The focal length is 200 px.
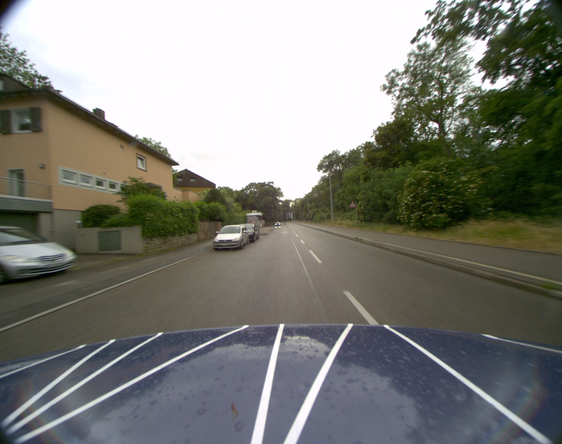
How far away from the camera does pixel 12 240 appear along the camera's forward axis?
6.81 m

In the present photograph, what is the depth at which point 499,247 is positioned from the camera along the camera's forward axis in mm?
7544

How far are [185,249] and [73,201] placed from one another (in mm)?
7008

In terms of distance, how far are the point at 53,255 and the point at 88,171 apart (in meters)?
9.56

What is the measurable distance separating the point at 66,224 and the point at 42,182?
2379mm

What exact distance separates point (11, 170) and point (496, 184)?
32451mm

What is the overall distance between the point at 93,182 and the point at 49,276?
996 centimetres

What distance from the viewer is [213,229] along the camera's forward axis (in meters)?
22.6

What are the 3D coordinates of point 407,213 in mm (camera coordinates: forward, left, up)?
(14611, -9175, 590)

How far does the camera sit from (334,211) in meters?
43.6

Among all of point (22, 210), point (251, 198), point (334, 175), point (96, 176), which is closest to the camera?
point (22, 210)

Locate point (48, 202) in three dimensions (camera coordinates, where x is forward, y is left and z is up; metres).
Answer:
(10.77, 12.26, 1.03)

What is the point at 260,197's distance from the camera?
76.0m

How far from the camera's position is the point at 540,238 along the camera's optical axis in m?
6.42

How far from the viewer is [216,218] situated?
73.6ft

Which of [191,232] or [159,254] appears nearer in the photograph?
[159,254]

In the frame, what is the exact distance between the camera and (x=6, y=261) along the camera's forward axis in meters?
5.40

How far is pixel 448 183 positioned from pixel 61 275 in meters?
18.7

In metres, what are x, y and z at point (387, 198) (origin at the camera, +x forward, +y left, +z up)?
(19.77, -10.40, 2.29)

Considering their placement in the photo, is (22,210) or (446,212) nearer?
(22,210)

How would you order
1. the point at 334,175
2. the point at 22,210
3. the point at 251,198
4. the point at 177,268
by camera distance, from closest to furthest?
1. the point at 177,268
2. the point at 22,210
3. the point at 334,175
4. the point at 251,198

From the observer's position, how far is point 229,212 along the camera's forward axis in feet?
90.1
